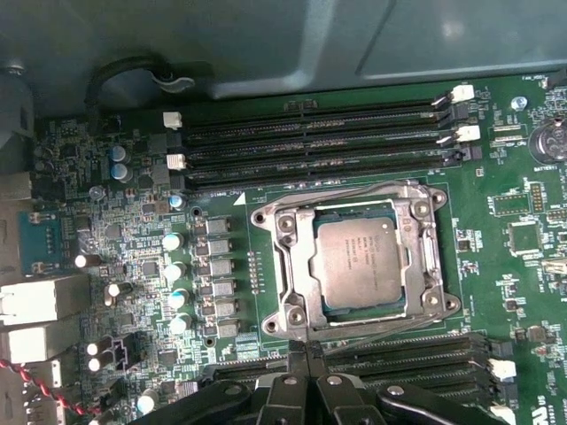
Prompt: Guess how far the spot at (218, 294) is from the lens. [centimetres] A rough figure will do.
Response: Depth: 17 cm.

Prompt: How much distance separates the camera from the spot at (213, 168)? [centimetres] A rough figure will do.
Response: Maybe 18 cm.

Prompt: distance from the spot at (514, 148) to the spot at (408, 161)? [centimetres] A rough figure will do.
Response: 6 cm or so.

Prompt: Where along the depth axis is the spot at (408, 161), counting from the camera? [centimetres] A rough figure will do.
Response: The camera is 18 cm from the spot at (408, 161).

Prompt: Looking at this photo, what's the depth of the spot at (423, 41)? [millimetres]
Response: The depth is 148 mm.

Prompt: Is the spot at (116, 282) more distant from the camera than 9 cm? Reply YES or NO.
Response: YES

